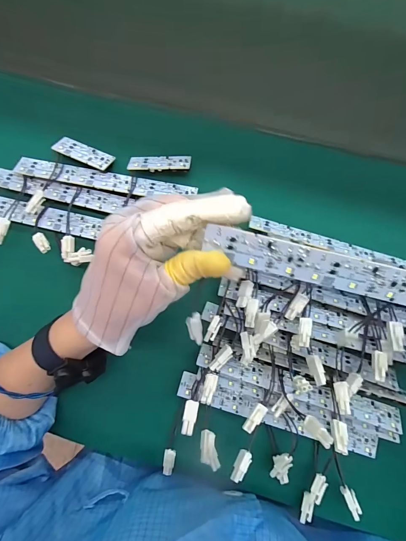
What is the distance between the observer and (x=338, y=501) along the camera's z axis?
281mm

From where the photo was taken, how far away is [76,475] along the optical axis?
28.6cm

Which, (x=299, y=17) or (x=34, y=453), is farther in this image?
(x=299, y=17)

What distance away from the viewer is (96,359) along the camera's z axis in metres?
0.258

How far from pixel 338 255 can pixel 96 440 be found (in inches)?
11.82

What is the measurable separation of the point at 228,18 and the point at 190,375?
518 millimetres

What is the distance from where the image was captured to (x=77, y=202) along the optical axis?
32.0cm

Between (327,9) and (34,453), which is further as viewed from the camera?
(327,9)

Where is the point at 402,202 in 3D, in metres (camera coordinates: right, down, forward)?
(0.214, -0.073, 0.346)

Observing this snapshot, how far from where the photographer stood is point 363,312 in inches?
11.87

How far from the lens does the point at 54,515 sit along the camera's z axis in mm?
237

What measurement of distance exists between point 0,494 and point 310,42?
2.113 feet

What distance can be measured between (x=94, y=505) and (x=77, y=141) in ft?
1.170

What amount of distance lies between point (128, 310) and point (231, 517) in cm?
15.4

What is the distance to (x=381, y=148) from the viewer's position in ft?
1.470

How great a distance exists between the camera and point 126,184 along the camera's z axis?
12.84 inches

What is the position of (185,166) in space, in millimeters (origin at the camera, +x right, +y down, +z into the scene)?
(-19, -105, 321)

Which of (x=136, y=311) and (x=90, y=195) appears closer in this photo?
(x=136, y=311)

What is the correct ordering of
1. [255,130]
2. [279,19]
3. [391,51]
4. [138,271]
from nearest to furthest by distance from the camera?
1. [138,271]
2. [255,130]
3. [391,51]
4. [279,19]

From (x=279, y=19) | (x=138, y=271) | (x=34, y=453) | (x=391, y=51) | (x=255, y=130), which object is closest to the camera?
(x=138, y=271)

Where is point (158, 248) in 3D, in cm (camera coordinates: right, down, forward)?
(-2.9, -1.4, 20.0)

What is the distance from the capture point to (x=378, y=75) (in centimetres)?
44.1

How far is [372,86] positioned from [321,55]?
90mm
